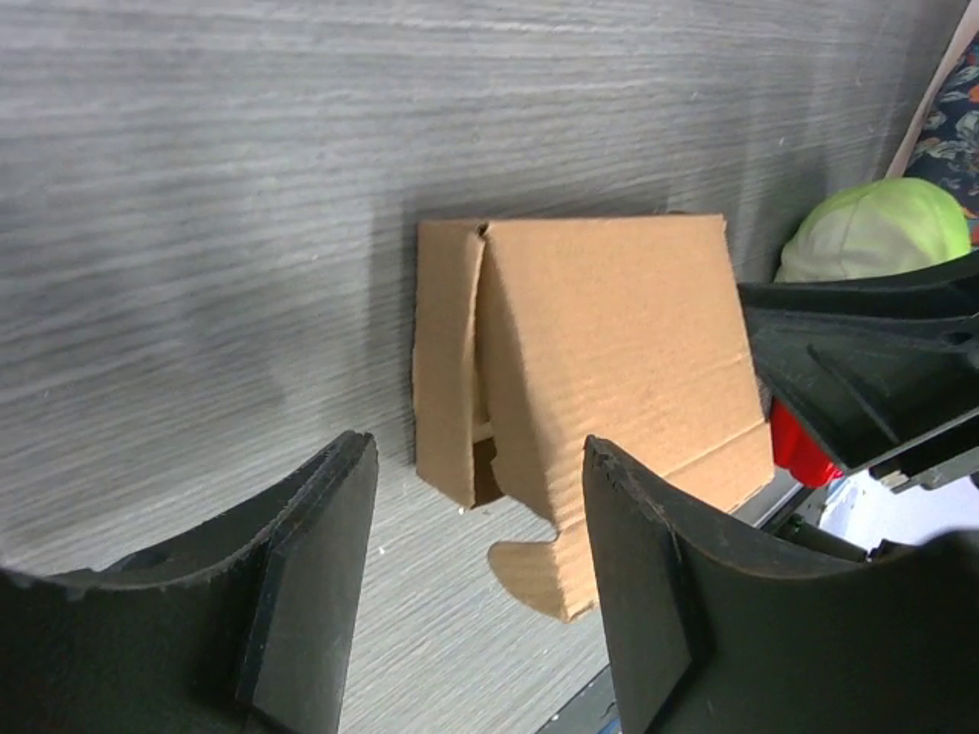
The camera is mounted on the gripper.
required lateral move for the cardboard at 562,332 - right
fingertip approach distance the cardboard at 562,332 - 3.1 centimetres
